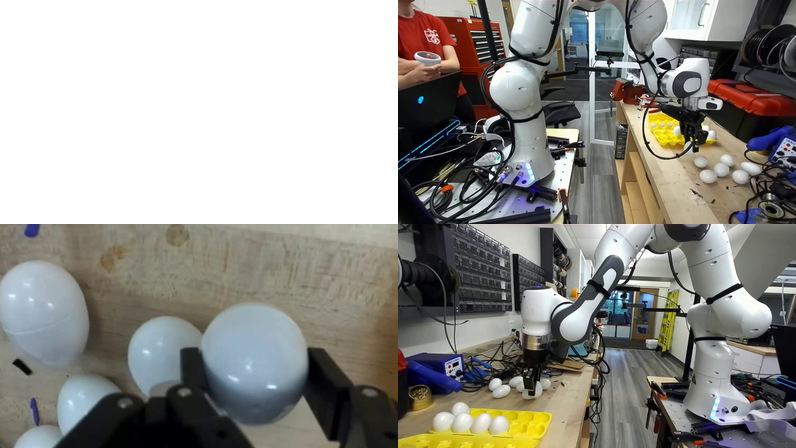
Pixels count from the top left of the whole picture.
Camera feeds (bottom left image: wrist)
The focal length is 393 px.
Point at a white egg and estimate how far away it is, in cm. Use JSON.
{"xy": [258, 361], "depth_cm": 14.5}
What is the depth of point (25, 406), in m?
0.287
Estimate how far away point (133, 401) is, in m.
0.117
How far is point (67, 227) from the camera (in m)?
0.219
